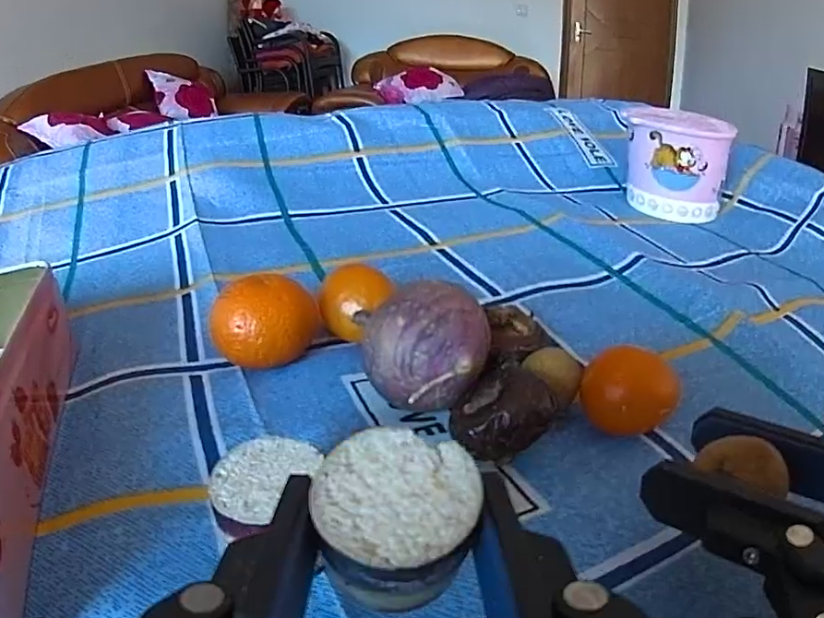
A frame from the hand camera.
Which edge of the photo, left or right, is the pink cartoon tub at x=675, y=165 farther from?
left
Cutting the print down the middle and keeping only the right piece, would you still have most of the pink cartoon tub at x=675, y=165?
yes
